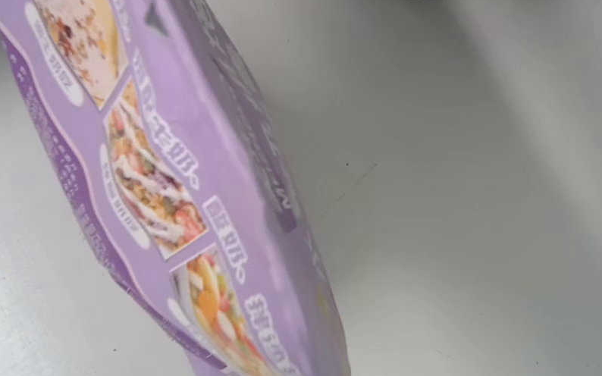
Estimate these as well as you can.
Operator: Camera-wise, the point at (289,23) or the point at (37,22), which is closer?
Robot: the point at (37,22)
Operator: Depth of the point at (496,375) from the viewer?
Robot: 12.4 in
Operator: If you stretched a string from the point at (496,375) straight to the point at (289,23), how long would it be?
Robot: 9.3 in
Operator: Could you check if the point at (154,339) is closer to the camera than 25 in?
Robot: yes
